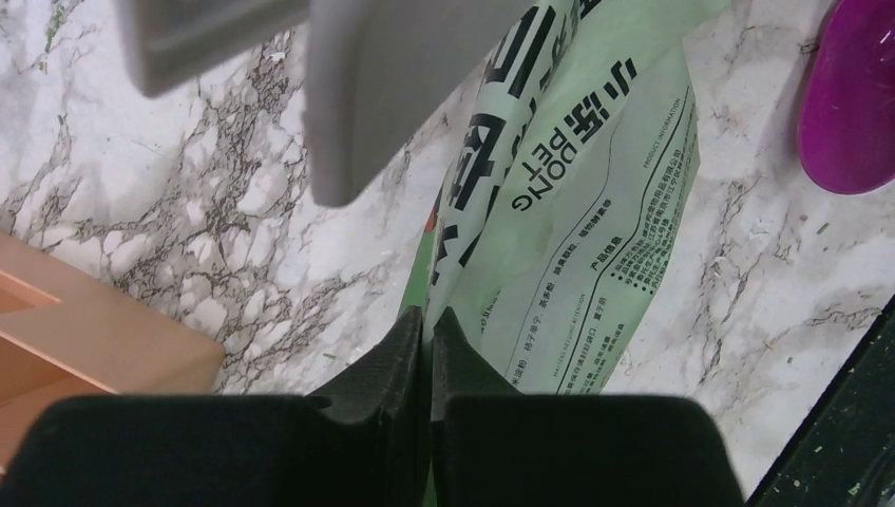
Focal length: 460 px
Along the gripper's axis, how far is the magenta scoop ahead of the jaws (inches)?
~5.1 inches
